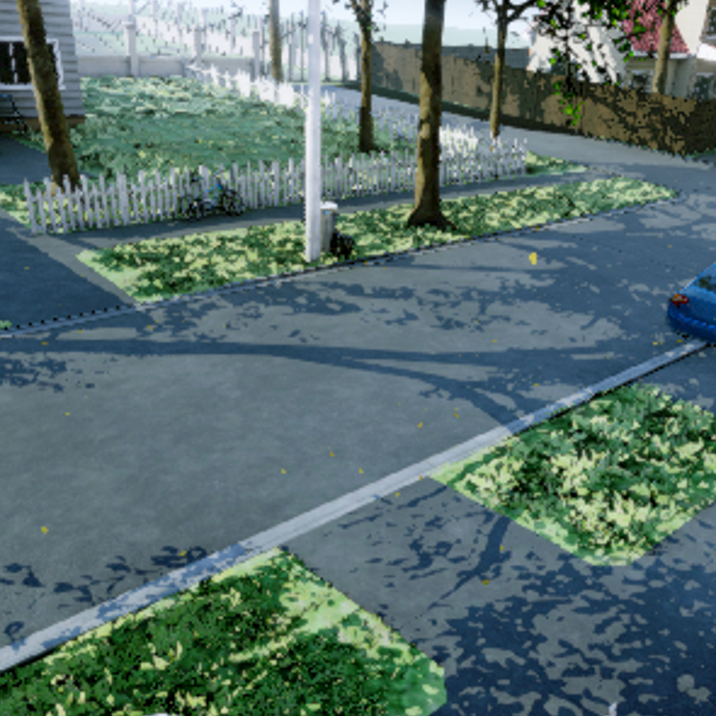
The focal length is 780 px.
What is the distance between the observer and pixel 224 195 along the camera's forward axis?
1961 cm

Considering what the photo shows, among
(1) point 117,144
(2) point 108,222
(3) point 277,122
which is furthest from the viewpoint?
(3) point 277,122

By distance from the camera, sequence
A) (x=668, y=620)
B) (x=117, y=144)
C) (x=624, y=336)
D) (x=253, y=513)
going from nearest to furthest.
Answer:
(x=668, y=620) < (x=253, y=513) < (x=624, y=336) < (x=117, y=144)

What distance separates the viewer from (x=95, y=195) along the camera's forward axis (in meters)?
17.9

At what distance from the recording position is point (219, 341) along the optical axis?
13185 millimetres

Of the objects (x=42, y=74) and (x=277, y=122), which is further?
(x=277, y=122)

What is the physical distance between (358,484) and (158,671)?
3568 millimetres

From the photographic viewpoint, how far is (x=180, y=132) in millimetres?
28276

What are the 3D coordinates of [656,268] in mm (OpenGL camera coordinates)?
(7229, 2109, -18537)

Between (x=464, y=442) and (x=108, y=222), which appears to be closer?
(x=464, y=442)

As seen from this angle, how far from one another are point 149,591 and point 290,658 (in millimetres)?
1776

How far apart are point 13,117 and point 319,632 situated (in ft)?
76.8

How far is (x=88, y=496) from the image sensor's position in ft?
29.5

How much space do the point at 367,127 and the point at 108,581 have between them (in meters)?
22.1

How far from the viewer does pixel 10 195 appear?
63.9 feet

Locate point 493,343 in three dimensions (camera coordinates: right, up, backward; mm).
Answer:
(2434, 207, -13702)

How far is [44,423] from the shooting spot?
10.5 metres

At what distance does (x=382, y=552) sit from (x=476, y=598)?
1215 mm

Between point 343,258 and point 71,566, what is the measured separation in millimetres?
10833

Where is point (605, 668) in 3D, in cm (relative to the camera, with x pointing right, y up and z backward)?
(224, -281, -649)

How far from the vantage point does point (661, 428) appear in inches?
422

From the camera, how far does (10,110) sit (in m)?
25.9

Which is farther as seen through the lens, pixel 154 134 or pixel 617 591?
pixel 154 134
